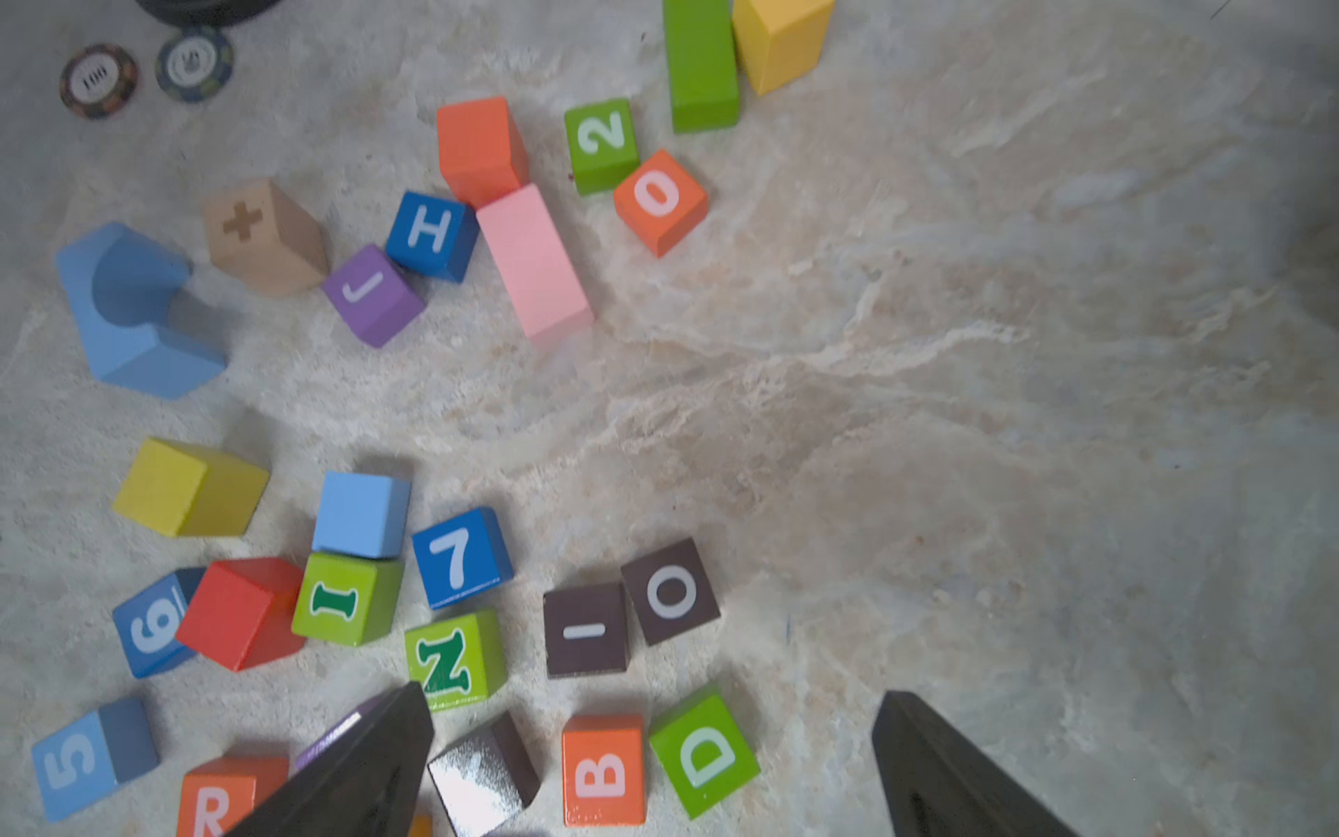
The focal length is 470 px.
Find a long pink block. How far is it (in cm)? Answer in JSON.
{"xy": [518, 228], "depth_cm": 20.6}
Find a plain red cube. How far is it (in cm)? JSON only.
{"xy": [239, 614], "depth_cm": 17.4}
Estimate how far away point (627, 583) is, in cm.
18.0
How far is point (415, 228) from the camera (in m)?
0.211
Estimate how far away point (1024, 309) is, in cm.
20.1
